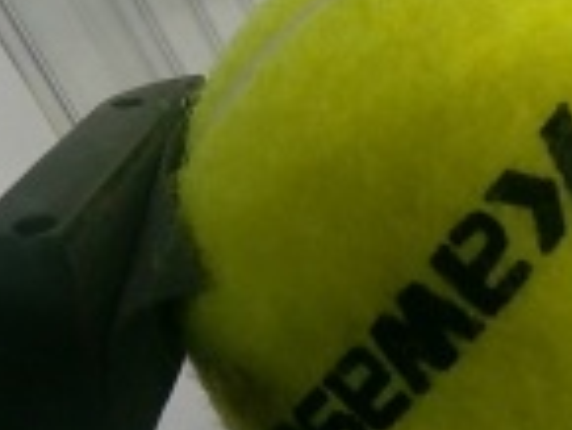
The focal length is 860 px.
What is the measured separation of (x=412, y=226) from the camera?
64mm

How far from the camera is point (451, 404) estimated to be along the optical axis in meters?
0.067

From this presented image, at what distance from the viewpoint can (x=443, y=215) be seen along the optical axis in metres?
0.063

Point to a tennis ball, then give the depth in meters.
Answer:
(518, 238), 0.061 meters

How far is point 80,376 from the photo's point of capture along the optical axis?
2.98 inches

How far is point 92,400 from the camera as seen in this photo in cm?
7.7

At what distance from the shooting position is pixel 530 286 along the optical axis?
0.062 metres

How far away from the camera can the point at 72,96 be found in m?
0.195

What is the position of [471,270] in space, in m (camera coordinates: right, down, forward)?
(0.014, 0.004, 0.063)

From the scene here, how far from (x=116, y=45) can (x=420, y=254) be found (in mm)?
141

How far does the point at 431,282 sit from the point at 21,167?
0.495 ft

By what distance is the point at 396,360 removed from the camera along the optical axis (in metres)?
0.068

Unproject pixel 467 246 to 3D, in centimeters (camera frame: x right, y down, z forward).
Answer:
(1.4, 0.2, 6.3)

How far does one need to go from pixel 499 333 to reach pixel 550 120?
0.017 metres
